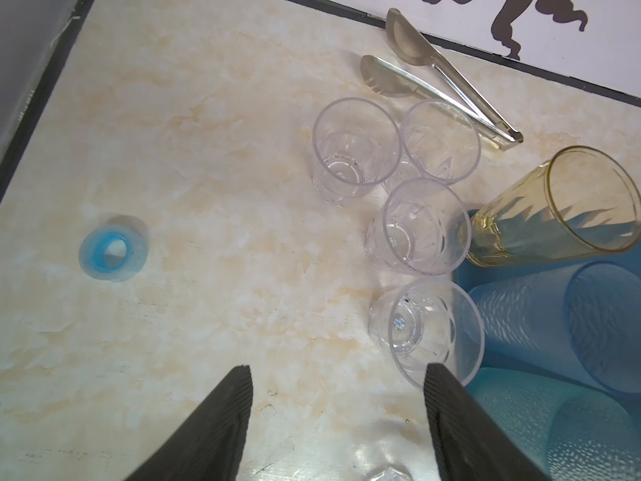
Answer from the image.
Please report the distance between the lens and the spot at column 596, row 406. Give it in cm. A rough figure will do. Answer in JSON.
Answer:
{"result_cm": 19}
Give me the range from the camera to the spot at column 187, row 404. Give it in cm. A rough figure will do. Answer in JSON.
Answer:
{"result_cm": 26}
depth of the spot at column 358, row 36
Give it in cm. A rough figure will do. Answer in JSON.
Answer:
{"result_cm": 37}
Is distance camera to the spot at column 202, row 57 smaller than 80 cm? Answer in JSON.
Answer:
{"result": true}
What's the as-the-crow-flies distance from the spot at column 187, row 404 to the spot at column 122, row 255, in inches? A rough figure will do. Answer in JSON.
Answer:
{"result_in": 6}
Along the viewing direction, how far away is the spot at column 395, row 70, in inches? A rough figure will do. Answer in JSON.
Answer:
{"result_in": 12}
